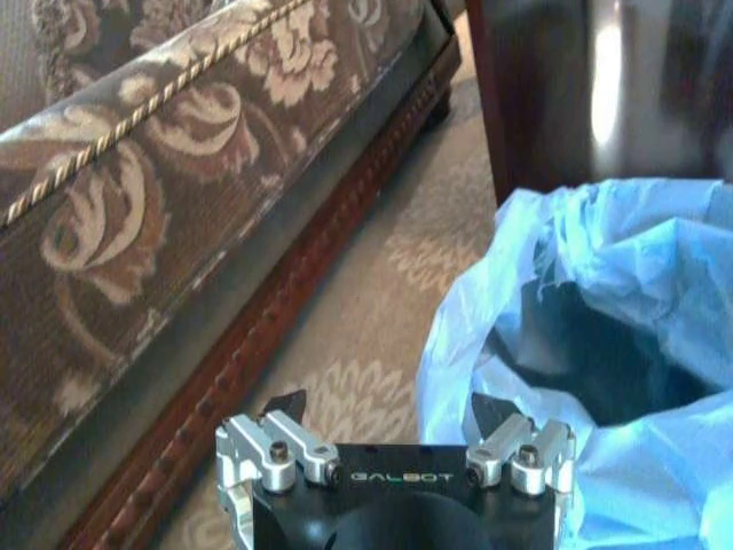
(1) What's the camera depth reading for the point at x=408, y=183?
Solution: 107.3 cm
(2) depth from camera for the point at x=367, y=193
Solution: 90.9 cm
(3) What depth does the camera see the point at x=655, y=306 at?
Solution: 28.3 cm
